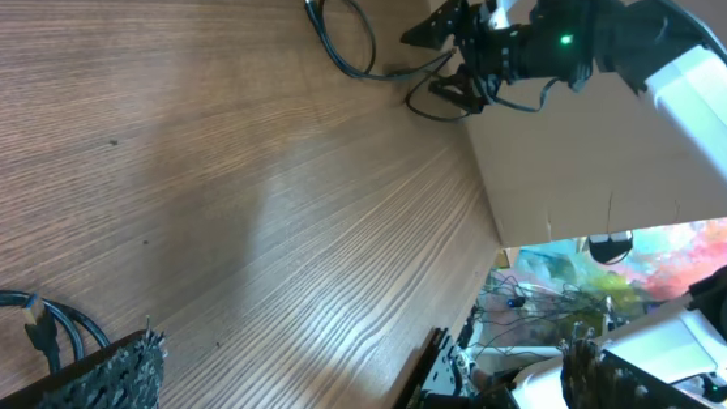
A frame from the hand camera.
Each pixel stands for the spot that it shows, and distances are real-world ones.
Euclidean distance the spot at 542,316 to the spot at 379,92	2.34 m
nearer of the spot at 379,92 and the spot at 508,65	the spot at 508,65
the spot at 542,316 z-depth	2.53 m
the spot at 34,319 range from camera	0.23 m
